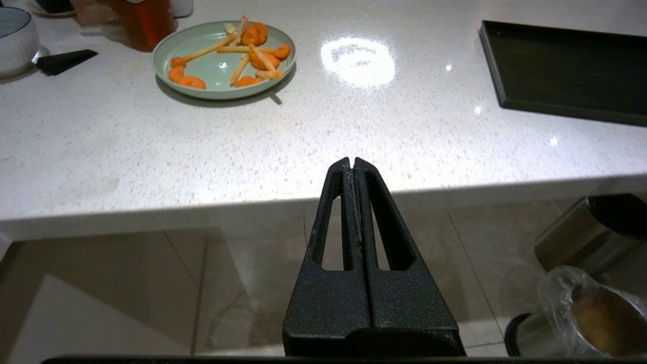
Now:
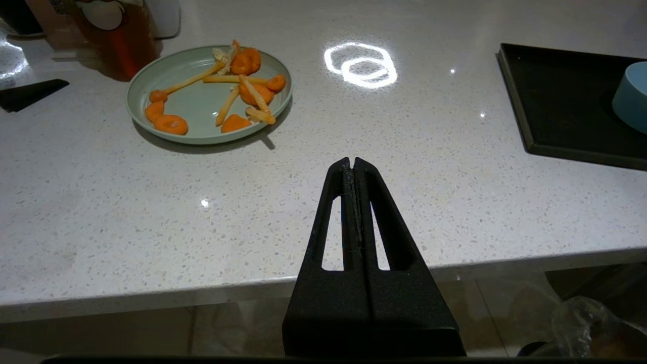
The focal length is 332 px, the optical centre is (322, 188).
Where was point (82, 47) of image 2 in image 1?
[106, 24]
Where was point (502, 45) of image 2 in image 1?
[484, 22]
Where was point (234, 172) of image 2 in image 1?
[248, 121]
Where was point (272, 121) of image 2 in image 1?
[280, 77]
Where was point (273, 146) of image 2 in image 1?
[280, 102]
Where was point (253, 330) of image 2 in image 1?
[257, 305]
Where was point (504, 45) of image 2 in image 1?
[485, 22]
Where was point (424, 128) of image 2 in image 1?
[412, 88]
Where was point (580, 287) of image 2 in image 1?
[566, 263]
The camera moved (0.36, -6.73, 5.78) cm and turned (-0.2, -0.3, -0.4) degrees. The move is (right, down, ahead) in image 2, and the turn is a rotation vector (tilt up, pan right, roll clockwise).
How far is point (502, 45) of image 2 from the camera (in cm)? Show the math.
Same point in image 1: (484, 22)
Lens distortion: small
Corrected for the turn = (484, 22) rotated by (0.2, 0.3, 0.4) degrees = (488, 21)
Disparity in y = 21 - 45 = -24 px
Pixels from centre = 21 - 188 = -167 px
Depth = (focal length · move down - pixels from centre · move ahead) / disparity = (332 · (-6.73) - (-167) · 5.78) / (-24) = (-2234.36 - (-965.26)) / (-24) = -1269.1 / (-24) = 52.9 cm
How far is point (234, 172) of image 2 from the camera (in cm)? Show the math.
Same point in image 1: (248, 121)
Lens distortion: small
Corrected for the turn = (248, 121) rotated by (0.2, 0.3, 0.4) degrees = (250, 119)
Disparity in y = 119 - 172 = -53 px
Pixels from centre = 119 - 188 = -69 px
Depth = (focal length · move down - pixels from centre · move ahead) / disparity = (332 · (-6.73) - (-69) · 5.78) / (-53) = (-2234.36 - (-398.82)) / (-53) = -1835.54 / (-53) = 34.6 cm
